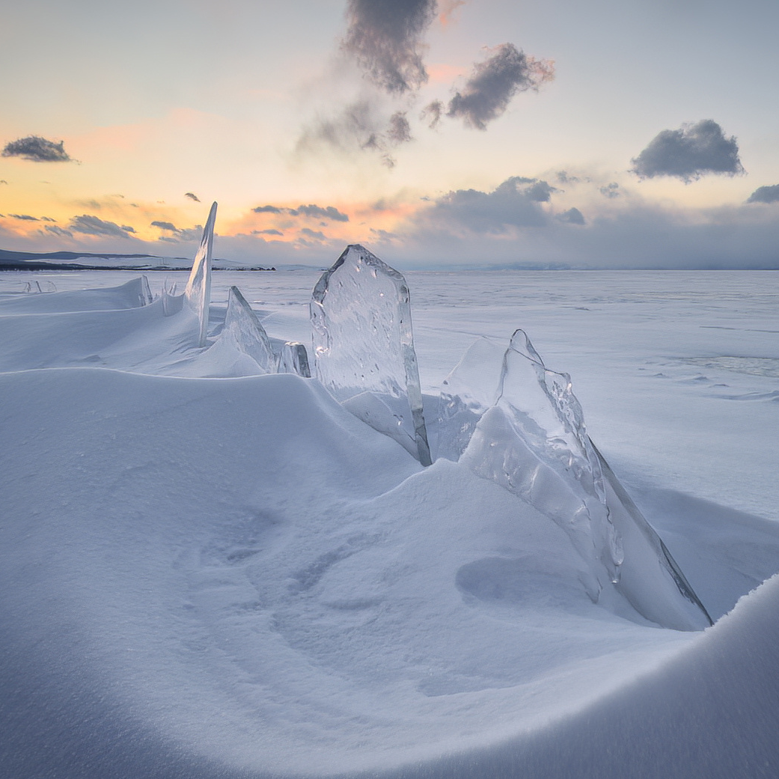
Along its longest axis, how long is the clear ice block at (369, 345) in metres? Tell me briefly. close to 0.71 m
how wide would u say the clear ice block at (369, 345) is
Use metres. Answer in a sentence. I'd say 0.32 m.
Is the clear ice block at (369, 345) nearer the camera than the transparent ice shard at (570, 480), or is it the reverse? Tell me briefly. Should be the transparent ice shard.
